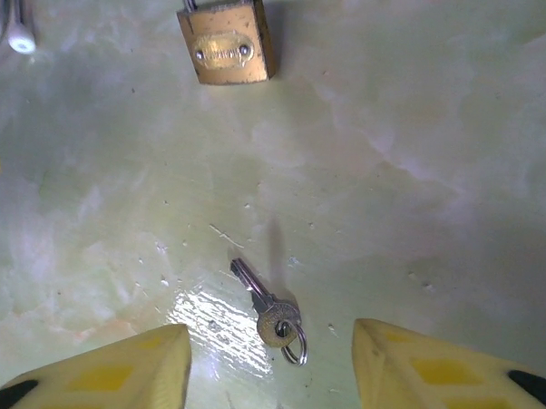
Would pushing the padlock toward the stethoscope send it rightward in this image?
A) no
B) yes
A) no
If this were one lens of a stereo pair, which would show the smaller disparity between left and right images: the stethoscope or the padlock?
A) the padlock
B) the stethoscope
B) the stethoscope
Which way does the stethoscope travel if it's shoved outward, away from the photo's middle, left or right?
A) left
B) right
A) left
A robot ignoring depth compares the image sizes of the stethoscope and the padlock. Would it underestimate or overestimate the true size of the padlock relative to the stethoscope?
A) overestimate
B) underestimate
A) overestimate
A graduated filter darkens the photo progressively toward its bottom edge. Which of the key at [278, 315] or the stethoscope gets darkened more?
A) the stethoscope
B) the key
B) the key
